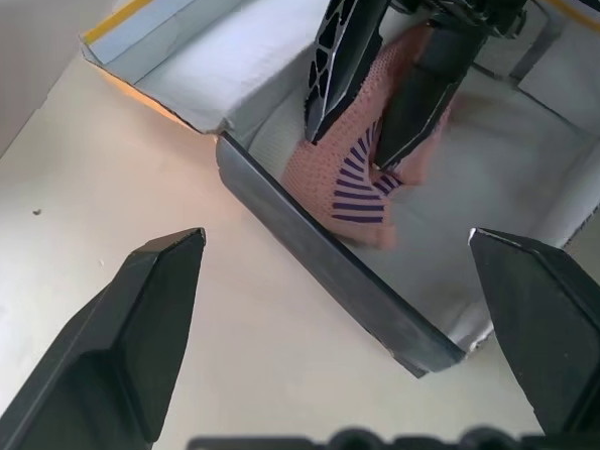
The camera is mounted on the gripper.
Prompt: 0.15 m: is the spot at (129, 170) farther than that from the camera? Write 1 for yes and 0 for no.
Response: 1

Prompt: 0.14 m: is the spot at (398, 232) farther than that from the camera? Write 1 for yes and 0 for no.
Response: 1

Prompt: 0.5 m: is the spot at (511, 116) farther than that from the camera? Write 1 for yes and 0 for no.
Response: 0

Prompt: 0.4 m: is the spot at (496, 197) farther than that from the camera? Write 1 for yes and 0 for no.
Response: 0

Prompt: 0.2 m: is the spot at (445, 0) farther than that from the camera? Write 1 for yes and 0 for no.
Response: 0

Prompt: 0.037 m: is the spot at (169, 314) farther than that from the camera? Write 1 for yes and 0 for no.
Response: 1

